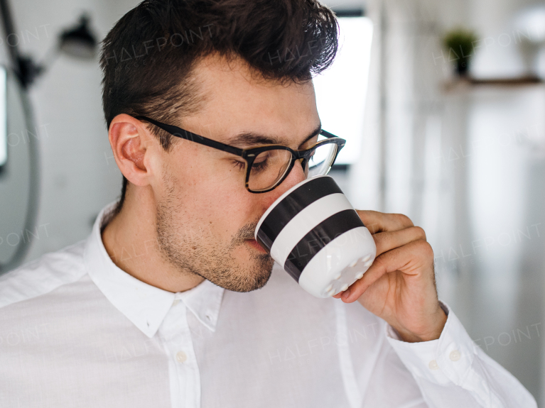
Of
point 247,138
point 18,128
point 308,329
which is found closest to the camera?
point 247,138

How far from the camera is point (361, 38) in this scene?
443 centimetres

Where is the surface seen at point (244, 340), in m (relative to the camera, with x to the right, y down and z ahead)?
(-0.05, 0.23, 0.99)

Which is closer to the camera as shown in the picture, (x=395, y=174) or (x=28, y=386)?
(x=28, y=386)

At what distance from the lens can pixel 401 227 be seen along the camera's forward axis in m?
0.88

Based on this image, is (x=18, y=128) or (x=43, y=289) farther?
(x=18, y=128)

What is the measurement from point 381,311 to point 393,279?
0.05 metres

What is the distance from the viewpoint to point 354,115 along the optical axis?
14.8 feet

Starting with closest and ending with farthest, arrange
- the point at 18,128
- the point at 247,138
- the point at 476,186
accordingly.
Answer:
1. the point at 247,138
2. the point at 18,128
3. the point at 476,186

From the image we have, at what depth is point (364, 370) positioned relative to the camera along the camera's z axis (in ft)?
3.40

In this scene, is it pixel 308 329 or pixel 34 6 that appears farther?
pixel 34 6

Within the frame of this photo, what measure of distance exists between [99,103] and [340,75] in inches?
73.1

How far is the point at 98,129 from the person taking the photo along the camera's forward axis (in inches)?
175

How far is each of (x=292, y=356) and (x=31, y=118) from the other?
2.56m

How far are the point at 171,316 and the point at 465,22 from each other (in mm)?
3921

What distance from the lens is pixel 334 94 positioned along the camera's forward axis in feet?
15.0

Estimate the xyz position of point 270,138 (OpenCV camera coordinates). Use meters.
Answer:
(0.00, -0.09, 0.82)

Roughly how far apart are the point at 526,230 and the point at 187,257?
2.60m

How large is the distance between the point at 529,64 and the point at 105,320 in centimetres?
274

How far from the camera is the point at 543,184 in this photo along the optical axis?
2768 millimetres

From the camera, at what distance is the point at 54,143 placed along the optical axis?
3577 millimetres

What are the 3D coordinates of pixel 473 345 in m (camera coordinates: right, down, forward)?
(0.30, 0.21, 0.87)

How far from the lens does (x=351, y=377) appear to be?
3.38 ft
